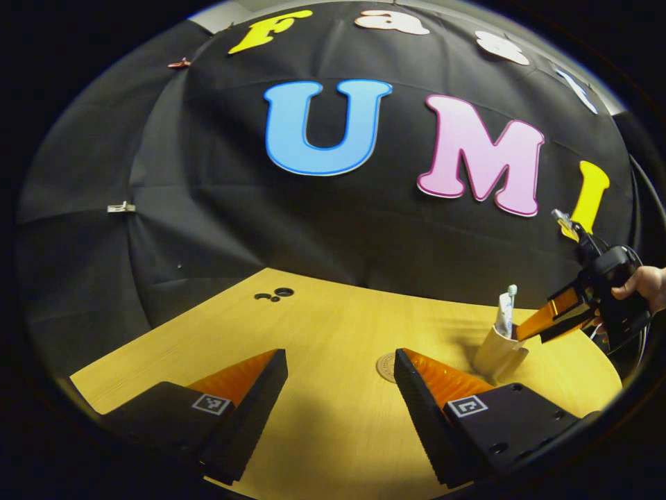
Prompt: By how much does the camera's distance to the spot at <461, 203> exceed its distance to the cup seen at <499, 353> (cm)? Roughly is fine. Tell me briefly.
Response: Close to 23 cm.

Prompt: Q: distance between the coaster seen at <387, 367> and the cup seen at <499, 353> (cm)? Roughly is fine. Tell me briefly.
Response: About 19 cm, straight-line.

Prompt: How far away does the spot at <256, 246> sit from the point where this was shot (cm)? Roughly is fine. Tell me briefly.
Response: Roughly 63 cm from the viewpoint.

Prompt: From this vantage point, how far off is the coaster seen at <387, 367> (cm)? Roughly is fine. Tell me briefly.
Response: The camera is 31 cm from the coaster seen at <387, 367>.

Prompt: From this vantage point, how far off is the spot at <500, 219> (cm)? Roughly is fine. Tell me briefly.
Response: Looks like 46 cm.

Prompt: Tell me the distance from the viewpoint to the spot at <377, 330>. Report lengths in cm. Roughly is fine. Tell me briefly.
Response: Somewhere near 41 cm.

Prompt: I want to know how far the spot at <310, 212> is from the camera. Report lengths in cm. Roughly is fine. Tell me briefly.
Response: Estimated at 57 cm.

